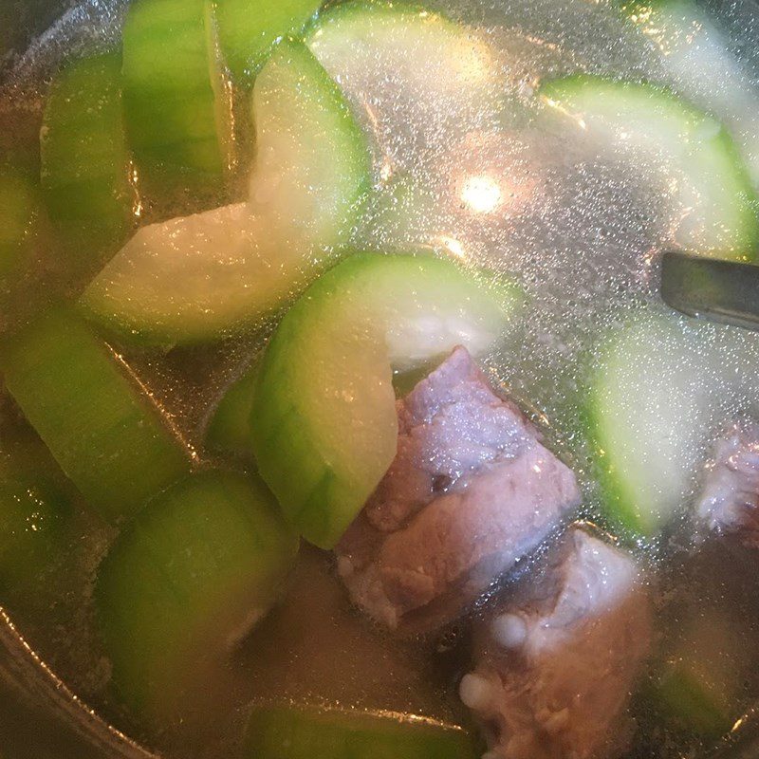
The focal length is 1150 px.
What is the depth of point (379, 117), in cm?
21.9
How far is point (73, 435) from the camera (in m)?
0.19
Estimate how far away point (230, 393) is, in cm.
19.5
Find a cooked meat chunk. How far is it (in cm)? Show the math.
Position in the image: (453, 501)
Endpoints: (386, 624), (508, 402)
Apparent span = √((508 − 386)² + (624 − 402)²) = 253 px
True span ≈ 4.1 cm
Depth = focal length × true span ÷ apparent span = 1150 × 4.1 ÷ 253 = 18.6 cm
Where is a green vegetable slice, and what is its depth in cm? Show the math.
Position in the image: (251, 234)
Endpoints: (143, 340), (345, 106)
Apparent span = √((345 − 143)² + (340 − 106)²) = 309 px
True span ≈ 5.4 cm
Depth = focal length × true span ÷ apparent span = 1150 × 5.4 ÷ 309 = 20.1 cm
